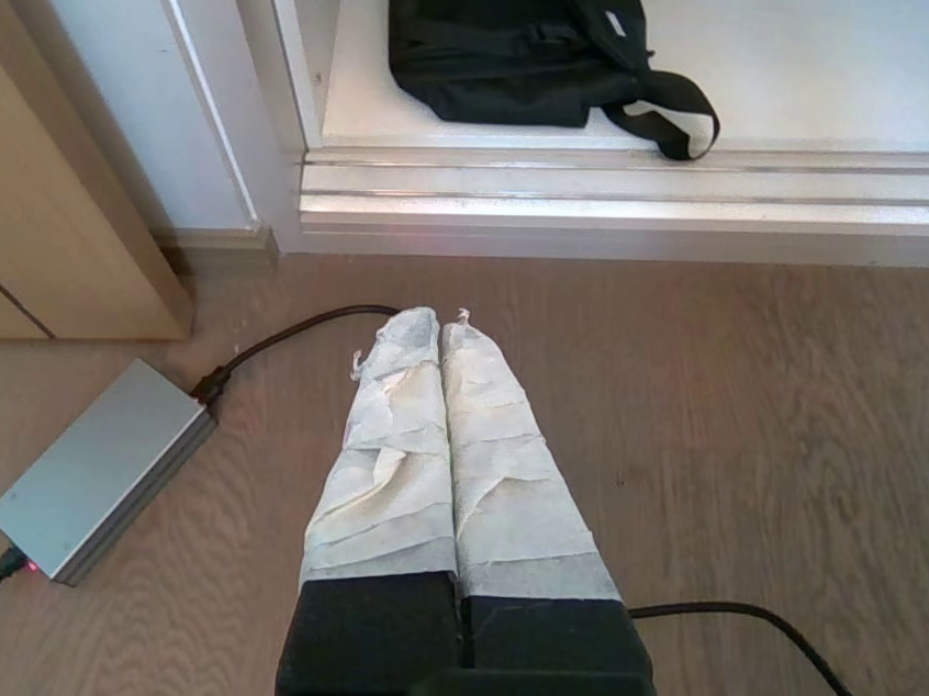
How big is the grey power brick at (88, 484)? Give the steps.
Physical span ≈ 21.8 cm
Endpoints: (24, 556), (177, 387)
Apparent span = sqrt((177 - 24)^2 + (556 - 387)^2) = 228 px
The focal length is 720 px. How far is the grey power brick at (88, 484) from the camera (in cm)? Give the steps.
Depth = focal length * physical span / apparent span = 720 * 21.8 / 228 = 68.8 cm
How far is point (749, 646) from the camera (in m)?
0.66
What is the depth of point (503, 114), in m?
0.80
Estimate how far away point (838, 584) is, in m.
0.67
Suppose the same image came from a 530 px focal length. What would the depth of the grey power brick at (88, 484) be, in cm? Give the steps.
Depth = focal length * physical span / apparent span = 530 * 21.8 / 228 = 50.7 cm
